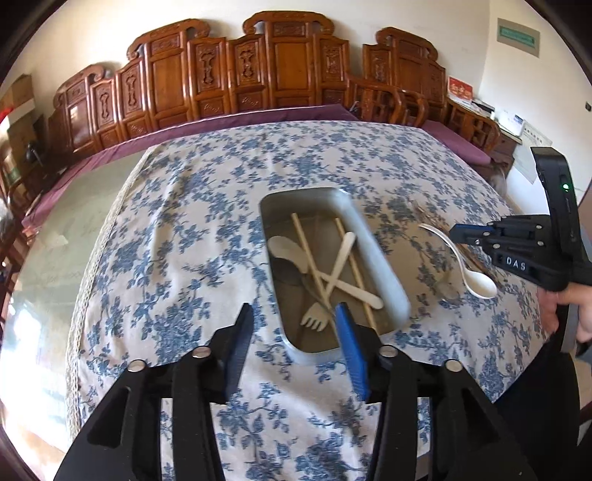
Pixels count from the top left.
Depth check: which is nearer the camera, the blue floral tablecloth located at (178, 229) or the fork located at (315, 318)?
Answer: the fork
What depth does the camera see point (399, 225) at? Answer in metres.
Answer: 0.342 m
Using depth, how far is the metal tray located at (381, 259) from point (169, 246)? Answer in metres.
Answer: 0.292 m
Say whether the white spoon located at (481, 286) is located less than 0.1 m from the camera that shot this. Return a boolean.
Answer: false
